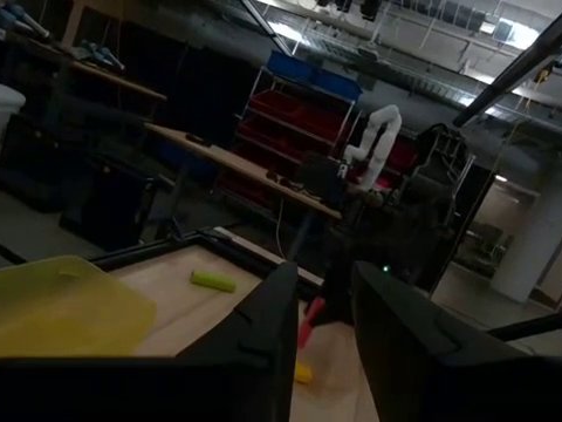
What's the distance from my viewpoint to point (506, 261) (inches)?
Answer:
172.9 inches
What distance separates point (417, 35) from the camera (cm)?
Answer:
356.7 centimetres
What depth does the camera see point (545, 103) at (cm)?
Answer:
337.4 centimetres
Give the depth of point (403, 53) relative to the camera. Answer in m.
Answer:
3.721 metres
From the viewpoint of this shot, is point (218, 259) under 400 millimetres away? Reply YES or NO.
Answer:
NO
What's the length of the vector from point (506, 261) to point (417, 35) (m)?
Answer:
2.779 metres
